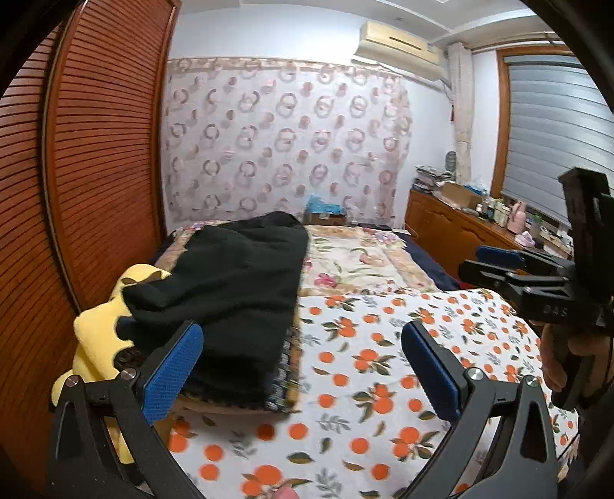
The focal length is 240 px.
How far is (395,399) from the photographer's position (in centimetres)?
25.4

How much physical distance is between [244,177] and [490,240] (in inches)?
79.36

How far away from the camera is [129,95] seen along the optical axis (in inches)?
23.06

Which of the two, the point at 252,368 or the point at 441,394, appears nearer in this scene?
the point at 441,394

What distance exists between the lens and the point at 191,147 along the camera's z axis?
1.799 metres

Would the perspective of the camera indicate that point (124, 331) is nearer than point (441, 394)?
No

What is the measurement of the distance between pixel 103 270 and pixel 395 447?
35.57 inches

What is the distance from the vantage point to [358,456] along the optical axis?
0.187 meters

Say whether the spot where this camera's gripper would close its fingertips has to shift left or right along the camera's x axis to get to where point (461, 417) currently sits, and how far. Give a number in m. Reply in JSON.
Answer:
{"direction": "right", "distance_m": 0.047}

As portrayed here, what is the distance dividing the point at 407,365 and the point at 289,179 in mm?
1948

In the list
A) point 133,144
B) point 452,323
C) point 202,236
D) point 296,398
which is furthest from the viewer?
point 133,144

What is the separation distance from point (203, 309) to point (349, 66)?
90.37 inches

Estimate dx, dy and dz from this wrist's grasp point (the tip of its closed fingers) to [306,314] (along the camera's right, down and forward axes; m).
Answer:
(0.009, 0.060, 0.267)

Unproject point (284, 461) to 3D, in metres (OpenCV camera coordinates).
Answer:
(-0.017, 0.214, 0.180)

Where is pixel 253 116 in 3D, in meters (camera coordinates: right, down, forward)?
(-0.414, -1.215, 1.737)

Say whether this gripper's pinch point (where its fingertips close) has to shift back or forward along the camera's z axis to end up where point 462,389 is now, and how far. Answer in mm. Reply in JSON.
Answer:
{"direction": "back", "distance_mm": 73}

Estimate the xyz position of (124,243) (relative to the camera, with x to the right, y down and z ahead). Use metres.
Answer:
(-0.707, -0.058, 0.752)

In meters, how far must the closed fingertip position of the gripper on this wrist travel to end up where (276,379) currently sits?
0.118

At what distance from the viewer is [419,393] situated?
0.258 m

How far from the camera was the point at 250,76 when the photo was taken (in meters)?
1.558

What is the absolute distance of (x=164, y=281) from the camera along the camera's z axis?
21.4 cm

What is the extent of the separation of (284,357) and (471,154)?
94.03 inches

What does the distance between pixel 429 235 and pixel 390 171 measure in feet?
2.318

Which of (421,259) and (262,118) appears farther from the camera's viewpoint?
(262,118)

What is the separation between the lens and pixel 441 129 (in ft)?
6.108

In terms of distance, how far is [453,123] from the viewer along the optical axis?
5.794 feet

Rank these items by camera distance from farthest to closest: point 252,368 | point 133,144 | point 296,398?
point 133,144 → point 296,398 → point 252,368
